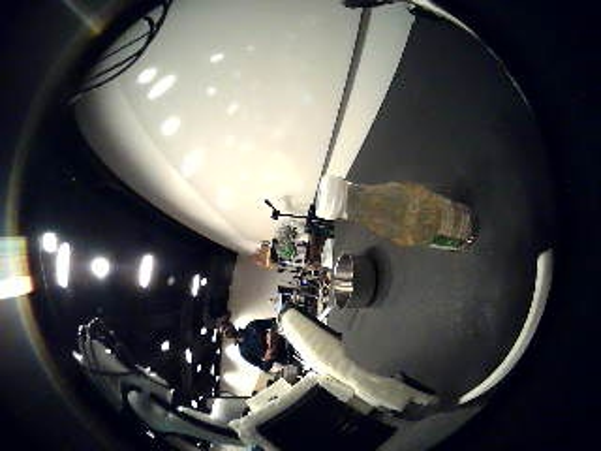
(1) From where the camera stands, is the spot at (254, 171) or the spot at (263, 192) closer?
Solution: spot at (254, 171)
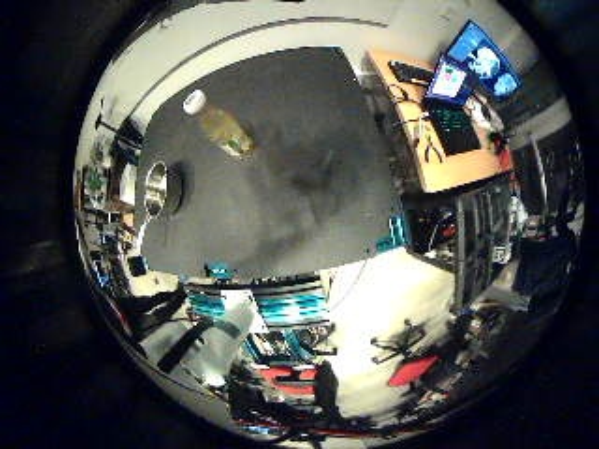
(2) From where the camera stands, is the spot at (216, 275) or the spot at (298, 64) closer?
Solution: spot at (216, 275)
